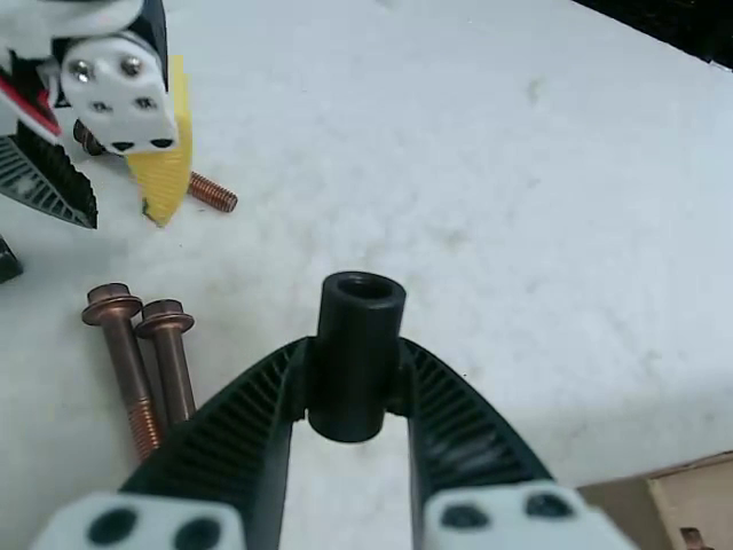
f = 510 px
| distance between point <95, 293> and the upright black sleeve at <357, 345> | 11.9 cm. |
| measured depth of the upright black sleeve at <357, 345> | 11.8 cm. |
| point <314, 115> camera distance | 27.8 cm. |
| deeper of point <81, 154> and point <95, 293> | Point <81, 154>. |
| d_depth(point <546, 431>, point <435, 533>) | 14.3 cm. |
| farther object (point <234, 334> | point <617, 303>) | Point <617, 303>. |
